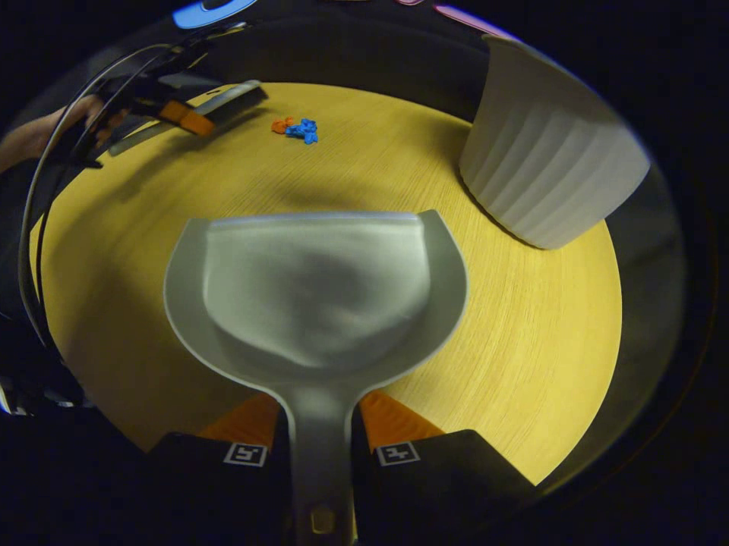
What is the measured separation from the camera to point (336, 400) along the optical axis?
104 mm

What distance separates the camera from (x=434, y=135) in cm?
30.0

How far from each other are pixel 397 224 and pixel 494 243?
118 millimetres

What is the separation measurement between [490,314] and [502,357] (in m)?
0.045

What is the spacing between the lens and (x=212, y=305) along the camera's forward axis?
0.469 ft

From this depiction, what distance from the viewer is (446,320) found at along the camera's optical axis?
0.440ft

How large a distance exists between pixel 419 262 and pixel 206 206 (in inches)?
8.21

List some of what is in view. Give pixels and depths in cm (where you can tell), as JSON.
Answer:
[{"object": "dustpan", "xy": [318, 296], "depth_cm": 15.9}, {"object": "desktop", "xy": [120, 251], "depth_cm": 16.1}, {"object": "garbage bin", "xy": [545, 167]}, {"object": "orange scrap", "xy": [282, 126], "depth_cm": 24.8}]

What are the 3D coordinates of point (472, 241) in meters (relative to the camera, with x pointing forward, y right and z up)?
(0.220, 0.107, 0.035)

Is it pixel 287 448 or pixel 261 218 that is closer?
pixel 287 448

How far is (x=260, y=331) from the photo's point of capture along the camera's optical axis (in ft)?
0.469

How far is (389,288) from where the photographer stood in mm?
167

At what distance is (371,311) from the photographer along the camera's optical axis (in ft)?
0.524

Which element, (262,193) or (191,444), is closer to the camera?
(191,444)

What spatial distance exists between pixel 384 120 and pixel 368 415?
0.393m

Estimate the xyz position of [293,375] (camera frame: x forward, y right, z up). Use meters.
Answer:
(0.130, -0.041, -0.071)

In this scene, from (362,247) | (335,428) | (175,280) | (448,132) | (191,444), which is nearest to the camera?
(191,444)

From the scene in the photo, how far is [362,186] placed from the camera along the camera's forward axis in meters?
0.230
